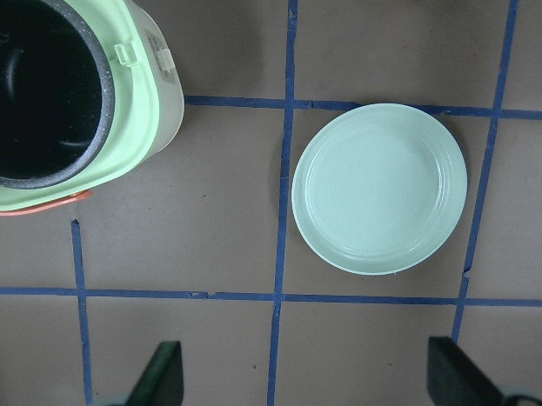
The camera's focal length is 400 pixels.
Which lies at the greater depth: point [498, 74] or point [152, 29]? point [498, 74]
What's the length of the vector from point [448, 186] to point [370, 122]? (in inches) 4.7
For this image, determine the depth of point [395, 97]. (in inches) 17.7
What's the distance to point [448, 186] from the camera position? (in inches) 18.3
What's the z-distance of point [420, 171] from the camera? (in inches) 18.3
